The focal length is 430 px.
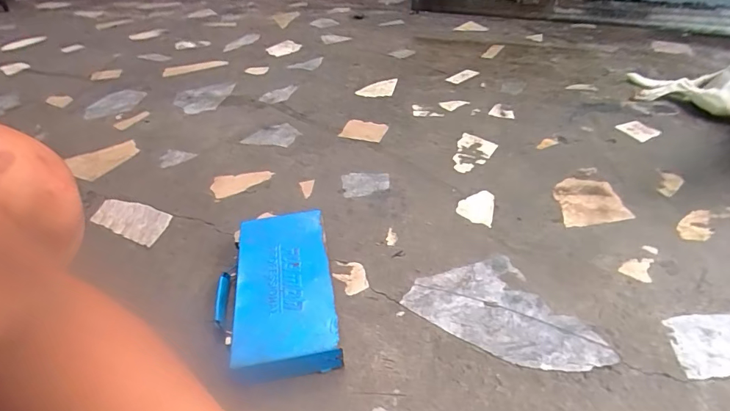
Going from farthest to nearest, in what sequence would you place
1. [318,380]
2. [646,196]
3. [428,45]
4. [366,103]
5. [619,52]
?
[428,45], [619,52], [366,103], [646,196], [318,380]

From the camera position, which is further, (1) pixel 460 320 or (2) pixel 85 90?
(2) pixel 85 90

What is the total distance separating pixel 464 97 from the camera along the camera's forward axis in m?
1.28

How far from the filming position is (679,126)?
109.6cm

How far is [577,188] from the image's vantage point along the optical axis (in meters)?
0.89

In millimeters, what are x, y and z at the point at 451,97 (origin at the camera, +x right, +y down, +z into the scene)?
(263, -330, 1307)

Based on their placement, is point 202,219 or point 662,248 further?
point 202,219

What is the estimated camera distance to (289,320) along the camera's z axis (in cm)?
62.3

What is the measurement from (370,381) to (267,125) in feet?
2.79

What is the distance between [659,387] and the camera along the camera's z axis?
1.825 ft

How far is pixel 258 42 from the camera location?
76.05 inches

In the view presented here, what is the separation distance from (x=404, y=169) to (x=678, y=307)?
0.57m

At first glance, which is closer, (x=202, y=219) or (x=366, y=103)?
(x=202, y=219)

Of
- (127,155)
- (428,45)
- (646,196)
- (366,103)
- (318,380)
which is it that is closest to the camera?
(318,380)

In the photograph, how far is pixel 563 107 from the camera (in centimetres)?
121.4

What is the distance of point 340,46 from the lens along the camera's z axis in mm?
1907

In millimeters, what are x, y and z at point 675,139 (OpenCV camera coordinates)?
(747, -158, 1033)

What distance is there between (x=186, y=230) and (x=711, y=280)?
0.94m

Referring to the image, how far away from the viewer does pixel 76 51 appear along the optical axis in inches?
75.25

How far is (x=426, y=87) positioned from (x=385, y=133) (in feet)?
1.11

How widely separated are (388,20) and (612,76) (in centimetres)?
105.2

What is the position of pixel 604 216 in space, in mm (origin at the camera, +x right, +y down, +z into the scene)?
(462, 20, 826)

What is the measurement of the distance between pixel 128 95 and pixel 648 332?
156.2 centimetres
